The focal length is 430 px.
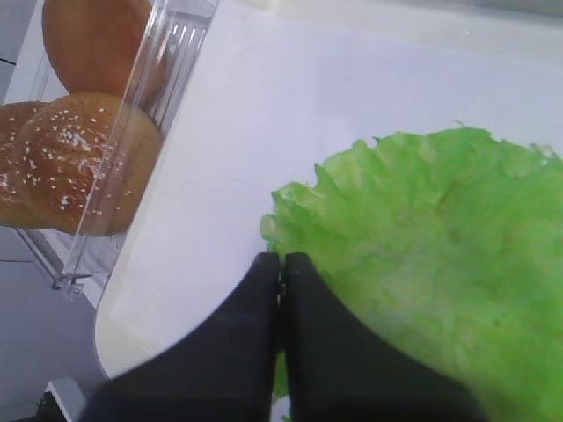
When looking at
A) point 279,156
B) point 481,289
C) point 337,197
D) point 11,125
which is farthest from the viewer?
point 11,125

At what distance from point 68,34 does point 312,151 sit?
201 millimetres

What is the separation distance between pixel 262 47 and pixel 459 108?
0.378 ft

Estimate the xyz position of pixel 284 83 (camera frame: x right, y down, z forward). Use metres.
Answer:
(0.000, -0.059, 0.221)

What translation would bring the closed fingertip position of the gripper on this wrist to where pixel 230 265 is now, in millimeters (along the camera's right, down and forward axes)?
(-27, 10, 97)

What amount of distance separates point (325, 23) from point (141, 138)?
0.418 ft

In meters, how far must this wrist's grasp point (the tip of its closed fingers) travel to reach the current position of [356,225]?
0.040

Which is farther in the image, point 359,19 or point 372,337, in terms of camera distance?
point 359,19

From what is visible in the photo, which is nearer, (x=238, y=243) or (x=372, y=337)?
(x=372, y=337)

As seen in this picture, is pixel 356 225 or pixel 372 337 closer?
pixel 372 337

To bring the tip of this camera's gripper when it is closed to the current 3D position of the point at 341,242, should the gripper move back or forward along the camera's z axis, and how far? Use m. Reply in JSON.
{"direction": "forward", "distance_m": 0.026}

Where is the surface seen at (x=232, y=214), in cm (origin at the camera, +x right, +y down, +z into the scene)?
(-2.7, 0.9, 22.5)

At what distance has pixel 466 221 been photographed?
13.7 cm

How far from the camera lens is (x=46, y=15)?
0.294m

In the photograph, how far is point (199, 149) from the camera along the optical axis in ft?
0.802

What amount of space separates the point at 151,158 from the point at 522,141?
0.204 m

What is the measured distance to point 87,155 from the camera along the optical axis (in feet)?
0.853

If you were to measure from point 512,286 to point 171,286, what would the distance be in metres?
0.176

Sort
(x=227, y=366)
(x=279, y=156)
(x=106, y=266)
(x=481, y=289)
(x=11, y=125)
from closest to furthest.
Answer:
1. (x=227, y=366)
2. (x=481, y=289)
3. (x=279, y=156)
4. (x=106, y=266)
5. (x=11, y=125)

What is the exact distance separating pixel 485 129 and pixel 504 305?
6.5 cm

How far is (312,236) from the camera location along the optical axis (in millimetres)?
150

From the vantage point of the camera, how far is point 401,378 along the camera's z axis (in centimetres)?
5.8

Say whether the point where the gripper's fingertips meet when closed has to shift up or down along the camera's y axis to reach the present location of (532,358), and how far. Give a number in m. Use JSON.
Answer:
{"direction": "down", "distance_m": 0.019}

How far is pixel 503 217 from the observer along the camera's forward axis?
13.1 centimetres

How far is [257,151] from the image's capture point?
223 mm

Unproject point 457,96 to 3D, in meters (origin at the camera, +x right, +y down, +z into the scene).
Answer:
(0.067, -0.039, 0.166)

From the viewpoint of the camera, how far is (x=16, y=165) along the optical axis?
0.267 m
